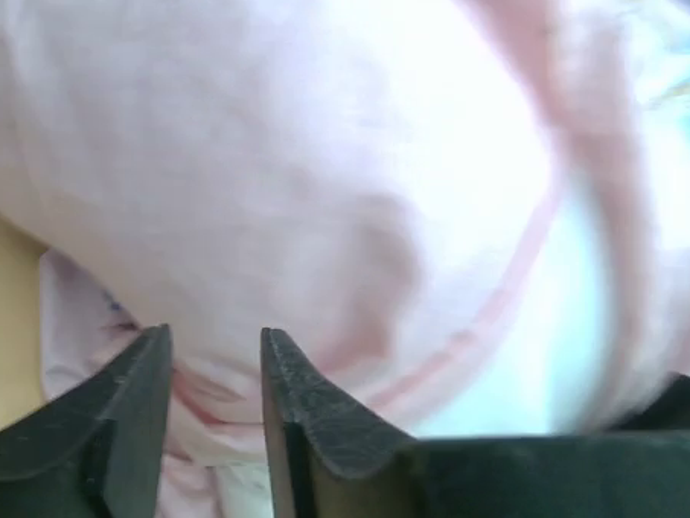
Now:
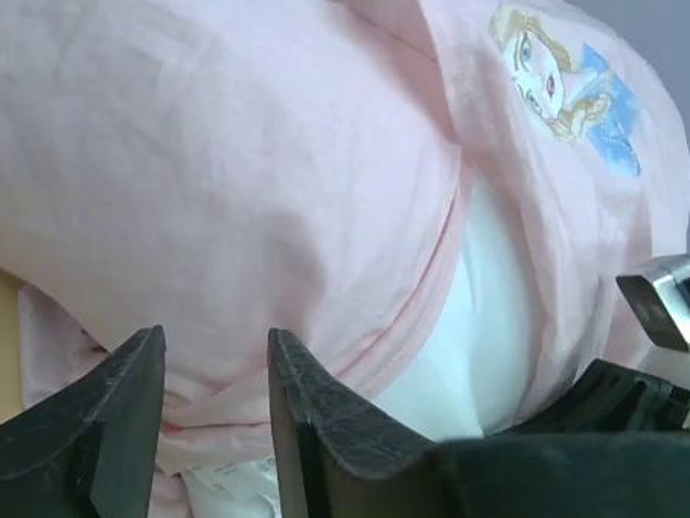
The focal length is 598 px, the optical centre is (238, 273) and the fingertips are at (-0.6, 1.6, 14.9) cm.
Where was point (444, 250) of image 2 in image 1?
[539, 246]
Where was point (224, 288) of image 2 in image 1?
[299, 277]
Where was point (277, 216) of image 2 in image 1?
[373, 198]
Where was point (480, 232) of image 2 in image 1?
[575, 227]
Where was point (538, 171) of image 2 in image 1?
[645, 161]
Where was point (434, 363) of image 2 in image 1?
[515, 370]
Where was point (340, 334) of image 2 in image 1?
[424, 335]
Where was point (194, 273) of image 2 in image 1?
[264, 257]
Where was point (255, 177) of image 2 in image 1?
[351, 151]
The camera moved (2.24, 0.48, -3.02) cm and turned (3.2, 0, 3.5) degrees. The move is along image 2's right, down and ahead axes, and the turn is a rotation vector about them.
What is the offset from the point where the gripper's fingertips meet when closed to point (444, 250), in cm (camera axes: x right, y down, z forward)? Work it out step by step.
Match in image 1: (539, 246)
Lens distortion: small
Without the rotation = (539, 246) rotated by (-3.2, 0, -3.5) degrees = (537, 261)
Parallax in x = 537 - 444 = 93 px
Pixels from centre = 537 - 238 = 299 px
Depth = (focal length * move right - pixels from centre * move ahead) / parallax = (598 * 2.24 - 299 * (-3.02)) / 93 = (1339.52 - (-902.98)) / 93 = 2242.5 / 93 = 24.1 cm
Right of the camera = (x - centre x) * depth / focal length = (444 - 238) * 24.1 / 598 = 8.3 cm
Down from the camera = (y - centre y) * depth / focal length = (250 - 273) * 24.1 / 598 = -0.9 cm
From the fingertips = (right, down, depth) - fingertips = (8.3, -0.9, 24.1) - (-0.6, 1.6, 14.9) = (8.9, -2.5, 9.2) cm
If I closed now, would that point be between the fingertips? no
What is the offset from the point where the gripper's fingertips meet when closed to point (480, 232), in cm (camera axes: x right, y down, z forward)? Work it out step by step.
Match in image 1: (575, 227)
Lens distortion: small
Without the rotation = (575, 227) rotated by (-3.2, 0, -3.5) degrees = (571, 240)
Parallax in x = 571 - 480 = 91 px
Pixels from centre = 571 - 238 = 333 px
Depth = (focal length * move right - pixels from centre * move ahead) / parallax = (598 * 2.24 - 333 * (-3.02)) / 91 = (1339.52 - (-1005.66)) / 91 = 2345.18 / 91 = 25.8 cm
Right of the camera = (x - centre x) * depth / focal length = (480 - 238) * 25.8 / 598 = 10.4 cm
Down from the camera = (y - centre y) * depth / focal length = (232 - 273) * 25.8 / 598 = -1.8 cm
From the fingertips = (right, down, depth) - fingertips = (10.4, -1.8, 25.8) - (-0.6, 1.6, 14.9) = (11.0, -3.4, 10.9) cm
If I closed now, would that point be between the fingertips? no
